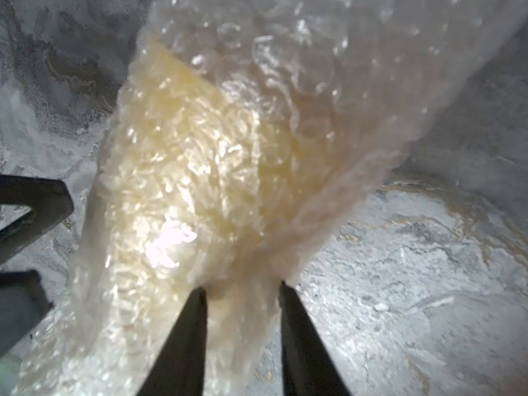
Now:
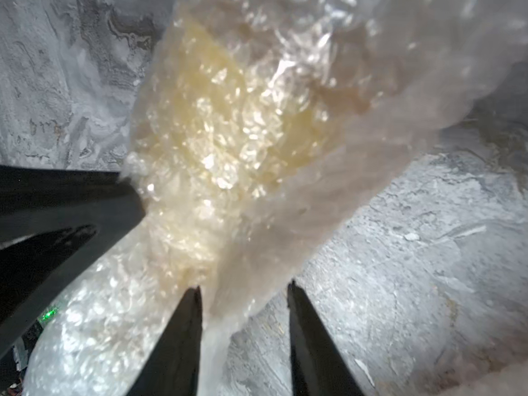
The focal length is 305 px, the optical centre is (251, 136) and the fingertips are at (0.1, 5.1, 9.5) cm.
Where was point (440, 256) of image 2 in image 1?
[410, 327]
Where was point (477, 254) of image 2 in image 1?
[446, 326]
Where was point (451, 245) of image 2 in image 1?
[421, 316]
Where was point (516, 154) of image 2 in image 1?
[480, 224]
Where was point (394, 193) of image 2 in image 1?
[362, 261]
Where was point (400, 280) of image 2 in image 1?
[371, 352]
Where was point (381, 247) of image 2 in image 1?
[351, 318]
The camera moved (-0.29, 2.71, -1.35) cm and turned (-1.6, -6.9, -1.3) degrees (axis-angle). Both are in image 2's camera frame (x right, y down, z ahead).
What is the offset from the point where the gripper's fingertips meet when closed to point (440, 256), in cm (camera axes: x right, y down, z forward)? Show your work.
In image 1: (410, 327)
Lens distortion: small
With the camera's turn undone = (410, 327) rotated by (1.6, 6.9, 1.3) degrees = (452, 333)
Disparity in y = 333 − 256 = 77 px
Pixels from centre = 333 − 136 = 197 px
Depth = (focal length × move down − pixels from centre × move ahead) ÷ disparity = (305 × 2.71 − 197 × (-1.35)) ÷ 77 = (826.55 − (-265.95)) ÷ 77 = 1092.5 ÷ 77 = 14.2 cm
Right of the camera ≈ 8.8 cm
Down from the camera ≈ 5.2 cm
From the fingertips = (right, down, depth) − fingertips = (8.8, 5.2, 14.2) − (0.1, 5.1, 9.5) = (8.7, 0.1, 4.7) cm
Between the fingers? no
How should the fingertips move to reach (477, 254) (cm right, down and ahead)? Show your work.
In image 1: (446, 326)
Lens distortion: small
With the camera's turn undone = (446, 326) rotated by (1.6, 6.9, 1.3) degrees = (493, 336)
Disparity in y = 336 − 254 = 82 px
Pixels from centre = 336 − 136 = 200 px
Depth = (focal length × move down − pixels from centre × move ahead) ÷ disparity = (305 × 2.71 − 200 × (-1.35)) ÷ 82 = (826.55 − (-270)) ÷ 82 = 1096.55 ÷ 82 = 13.4 cm
Right of the camera ≈ 10.0 cm
Down from the camera ≈ 4.9 cm
From the fingertips = (right, down, depth) − fingertips = (10.0, 4.9, 13.4) − (0.1, 5.1, 9.5) = (9.9, -0.2, 3.9) cm
Between the fingers? no
